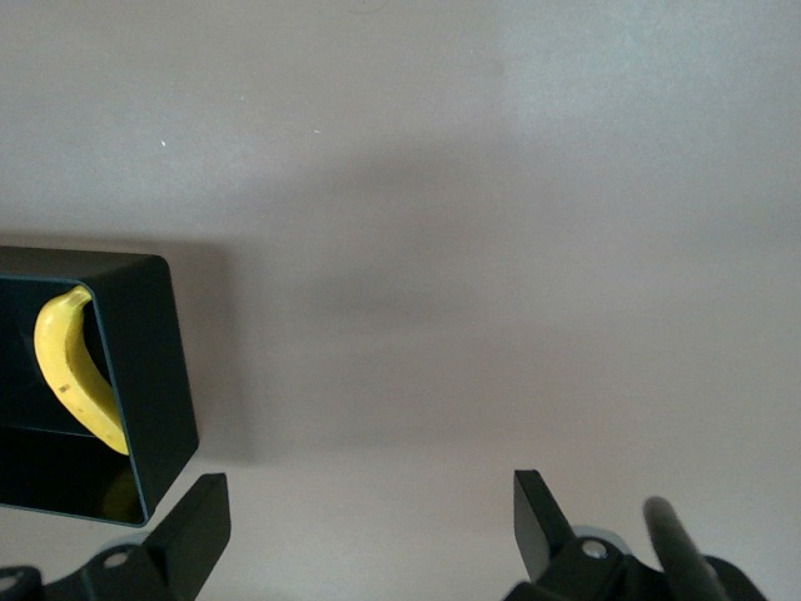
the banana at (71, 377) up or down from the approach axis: down
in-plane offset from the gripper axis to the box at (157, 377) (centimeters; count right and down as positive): (-20.7, 3.8)
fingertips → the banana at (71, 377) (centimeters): 41.4
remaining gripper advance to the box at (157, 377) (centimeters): 26.5
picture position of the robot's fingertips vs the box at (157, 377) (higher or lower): lower
